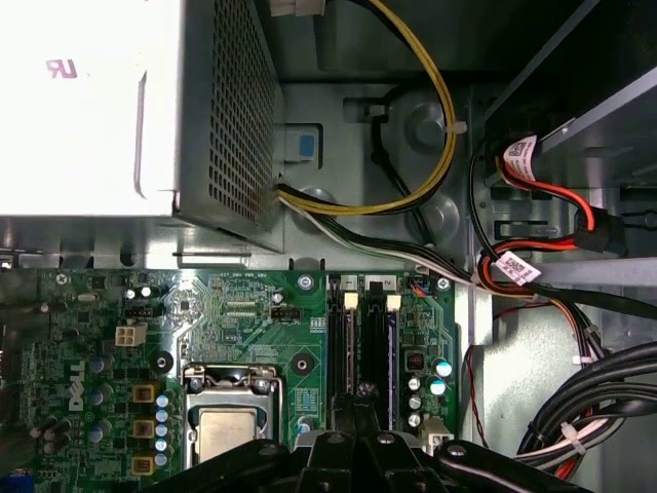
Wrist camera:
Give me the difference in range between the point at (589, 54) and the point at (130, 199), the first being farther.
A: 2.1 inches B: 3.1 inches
A
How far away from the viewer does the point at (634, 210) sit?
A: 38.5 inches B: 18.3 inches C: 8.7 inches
C
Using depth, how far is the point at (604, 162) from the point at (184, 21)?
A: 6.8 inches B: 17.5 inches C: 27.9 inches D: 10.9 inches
A
